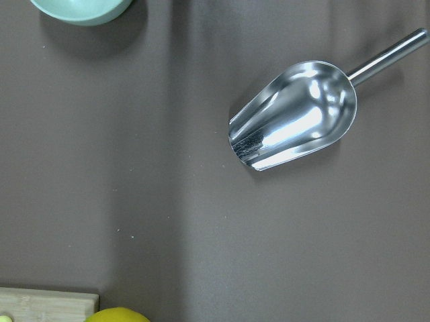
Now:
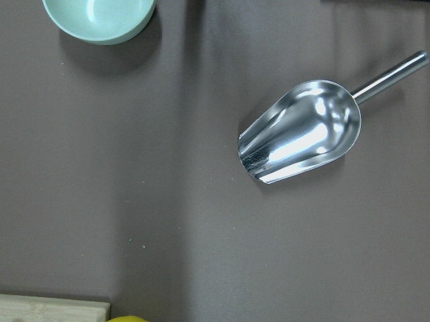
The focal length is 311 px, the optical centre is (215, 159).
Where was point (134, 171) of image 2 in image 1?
[121, 159]
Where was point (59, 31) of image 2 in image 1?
[39, 13]
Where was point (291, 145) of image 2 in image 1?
[284, 130]
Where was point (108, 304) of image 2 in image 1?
[97, 295]
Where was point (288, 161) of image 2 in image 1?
[282, 146]
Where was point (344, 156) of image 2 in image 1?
[339, 141]
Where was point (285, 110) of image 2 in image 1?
[277, 93]
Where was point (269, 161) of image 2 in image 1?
[261, 147]
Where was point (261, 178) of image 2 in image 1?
[253, 165]
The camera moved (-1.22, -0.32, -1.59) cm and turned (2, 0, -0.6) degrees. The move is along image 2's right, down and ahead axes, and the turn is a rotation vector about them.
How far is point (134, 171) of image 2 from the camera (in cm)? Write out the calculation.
Match in image 1: (121, 159)
Lens distortion: small
With the camera's turn undone = (121, 159) rotated by (-2, 0, 0.6) degrees = (121, 169)
Disparity in x = 121 - 134 = -13 px
Pixels from centre = 121 - 215 = -94 px
Depth = (focal length * move right - pixels from centre * move ahead) / disparity = (311 * (-1.22) - (-94) * (-1.59)) / (-13) = (-379.42 - 149.46) / (-13) = -528.88 / (-13) = 40.7 cm
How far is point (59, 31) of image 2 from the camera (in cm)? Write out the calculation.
Match in image 1: (39, 13)
Lens distortion: small
With the camera's turn undone = (39, 13) rotated by (-2, 0, 0.6) degrees = (43, 24)
Disparity in x = 43 - 59 = -16 px
Pixels from centre = 43 - 215 = -172 px
Depth = (focal length * move right - pixels from centre * move ahead) / disparity = (311 * (-1.22) - (-172) * (-1.59)) / (-16) = (-379.42 - 273.48) / (-16) = -652.9 / (-16) = 40.8 cm
